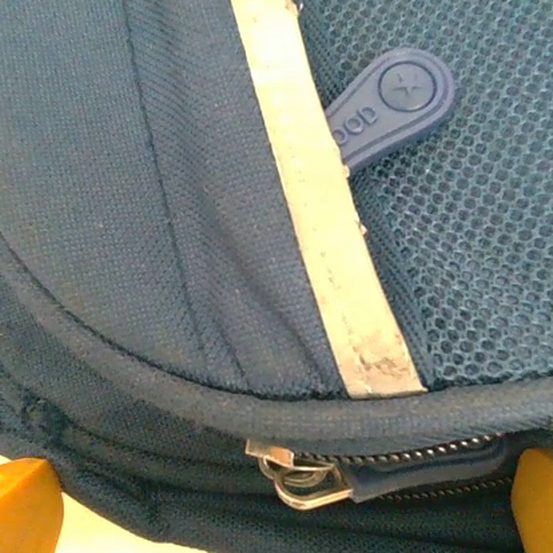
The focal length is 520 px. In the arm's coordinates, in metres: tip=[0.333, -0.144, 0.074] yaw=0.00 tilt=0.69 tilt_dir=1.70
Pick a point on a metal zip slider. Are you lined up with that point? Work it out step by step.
Metal zip slider: at (311, 482)
Going straight down, the gripper lands at: (282, 476)
Gap right in the picture: about 0.005 m
Gap up in the picture: about 0.000 m
Picture right, in the arm's axes = (cos(yaw), sin(yaw)) = (cos(0.00), sin(0.00)) = (1.000, 0.000)
Picture up, in the arm's axes = (-sin(yaw), cos(yaw)) = (0.000, 1.000)
Move = gap right * picture right + gap up * picture up = 0.005 * (1.000, 0.000) + 0.000 * (0.000, 1.000) = (0.005, 0.000) m
Goal = tip + move = (0.333, -0.144) + (0.005, 0.000) = (0.338, -0.144) m
Length of the move = sqrt(0.005^2 + 0.000^2) = 0.005 m
Lined up (within 0.02 m)? 0.005 < 0.02, so yes
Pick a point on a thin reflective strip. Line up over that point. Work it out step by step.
Thin reflective strip: at (365, 335)
Going straight down, the gripper lands at: (282, 476)
Gap right in the picture: about 0.014 m
Gap up in the picture: about 0.022 m
Picture right, in the arm's axes = (cos(yaw), sin(yaw)) = (cos(0.00), sin(0.00)) = (1.000, 0.000)
Picture up, in the arm's axes = (-sin(yaw), cos(yaw)) = (0.000, 1.000)
Move = gap right * picture right + gap up * picture up = 0.014 * (1.000, 0.000) + 0.022 * (0.000, 1.000) = (0.014, 0.022) m
Goal = tip + move = (0.333, -0.144) + (0.014, 0.022) = (0.347, -0.122) m
Length of the move = sqrt(0.014^2 + 0.022^2) = 0.026 m
Already lined up (within 0.02 m)? 0.026 >= 0.02, so no
